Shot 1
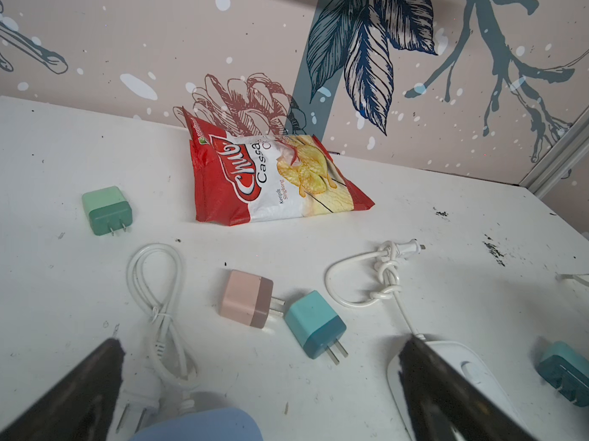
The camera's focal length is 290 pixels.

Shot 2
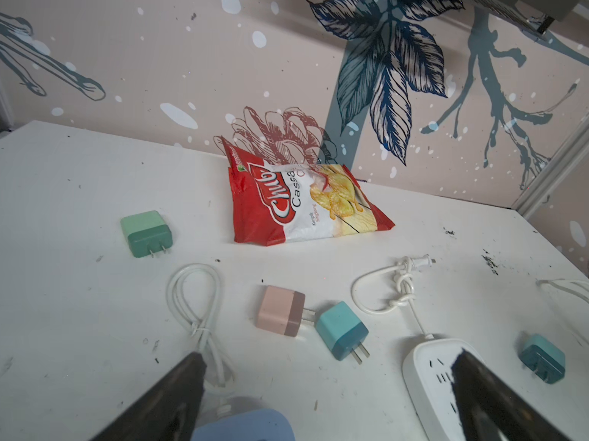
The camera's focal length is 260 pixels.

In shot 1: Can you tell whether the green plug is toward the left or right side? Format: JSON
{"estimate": "left"}
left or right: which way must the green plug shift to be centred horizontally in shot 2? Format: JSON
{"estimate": "right"}
